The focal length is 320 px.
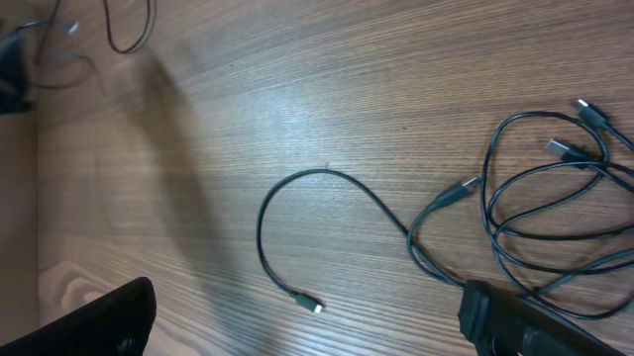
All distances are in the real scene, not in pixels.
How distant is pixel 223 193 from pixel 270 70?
0.165m

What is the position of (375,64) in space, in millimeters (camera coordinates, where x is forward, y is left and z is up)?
(312, -61, 110)

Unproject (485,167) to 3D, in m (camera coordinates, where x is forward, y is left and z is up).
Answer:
(0.263, -0.142, 0.008)

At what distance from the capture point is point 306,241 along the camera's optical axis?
1.155ft

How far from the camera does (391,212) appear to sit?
305 millimetres

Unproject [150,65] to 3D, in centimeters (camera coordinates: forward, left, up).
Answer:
(49.7, 25.5, 17.4)

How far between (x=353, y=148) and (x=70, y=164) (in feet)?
1.962

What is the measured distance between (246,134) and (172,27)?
222 mm

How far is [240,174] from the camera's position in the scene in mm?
401

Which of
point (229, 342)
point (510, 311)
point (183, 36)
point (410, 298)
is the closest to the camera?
point (510, 311)

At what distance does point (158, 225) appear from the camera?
19.09 inches

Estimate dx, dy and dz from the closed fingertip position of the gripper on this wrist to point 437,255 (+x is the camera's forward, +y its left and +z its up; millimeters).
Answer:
(189, -110, -35)

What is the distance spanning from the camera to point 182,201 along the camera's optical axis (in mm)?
456

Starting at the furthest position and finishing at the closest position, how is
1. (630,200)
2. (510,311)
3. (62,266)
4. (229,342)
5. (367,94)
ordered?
(62,266) → (229,342) → (367,94) → (630,200) → (510,311)

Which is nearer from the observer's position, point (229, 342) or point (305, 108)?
point (305, 108)

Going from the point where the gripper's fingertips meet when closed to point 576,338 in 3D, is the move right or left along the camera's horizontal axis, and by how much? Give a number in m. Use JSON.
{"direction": "right", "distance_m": 0.051}

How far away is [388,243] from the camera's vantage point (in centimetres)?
30.6

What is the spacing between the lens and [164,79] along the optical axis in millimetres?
478

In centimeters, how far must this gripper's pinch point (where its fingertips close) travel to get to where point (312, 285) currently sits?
26.6

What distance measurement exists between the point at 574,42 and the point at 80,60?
2.452 feet

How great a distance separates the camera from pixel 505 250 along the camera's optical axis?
0.258 m

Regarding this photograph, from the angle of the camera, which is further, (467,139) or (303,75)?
(303,75)

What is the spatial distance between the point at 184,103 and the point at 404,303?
1.252 ft

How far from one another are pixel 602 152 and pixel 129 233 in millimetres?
598

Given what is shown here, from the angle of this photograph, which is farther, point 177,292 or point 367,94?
point 177,292

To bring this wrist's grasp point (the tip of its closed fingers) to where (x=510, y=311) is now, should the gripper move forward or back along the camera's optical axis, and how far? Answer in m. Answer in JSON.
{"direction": "back", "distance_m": 0.020}

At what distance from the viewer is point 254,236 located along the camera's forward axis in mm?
389
